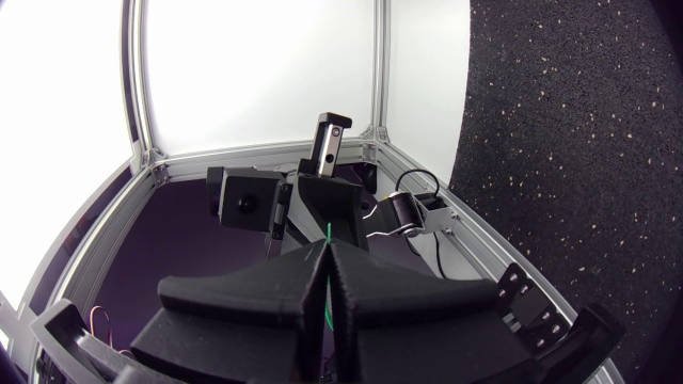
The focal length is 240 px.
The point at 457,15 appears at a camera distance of 35.5 cm.
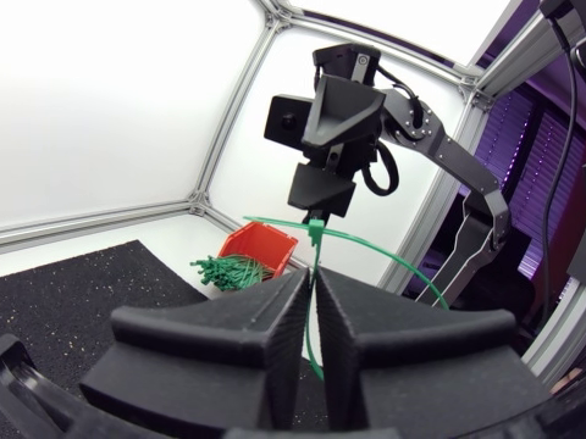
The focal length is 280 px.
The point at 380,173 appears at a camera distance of 64.9 cm.
